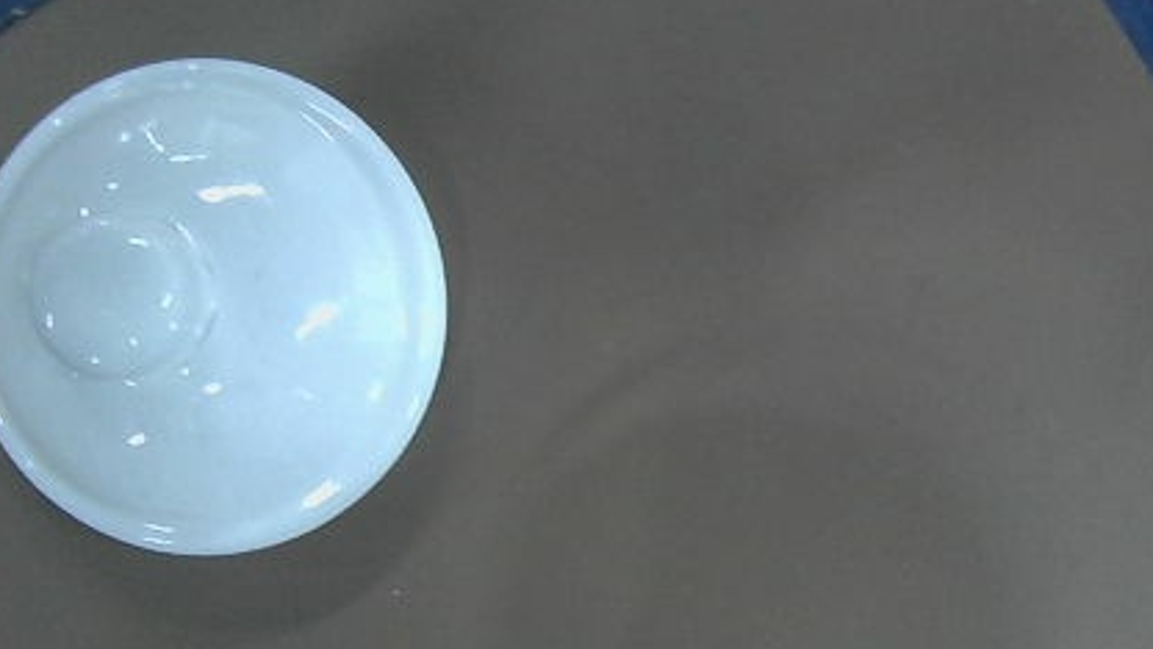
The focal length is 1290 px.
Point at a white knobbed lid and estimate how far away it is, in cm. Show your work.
Position in the image: (203, 306)
Endpoints: (27, 133), (376, 482)
Size in the image = sqrt((376 - 27)^2 + (482 - 133)^2) = 494 px
Actual size: about 10.6 cm
Depth = focal length * actual size / size in the image = 1290 * 10.6 / 494 = 27.7 cm
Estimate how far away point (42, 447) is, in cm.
27.6
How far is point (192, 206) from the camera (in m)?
0.268
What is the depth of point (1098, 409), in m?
0.278
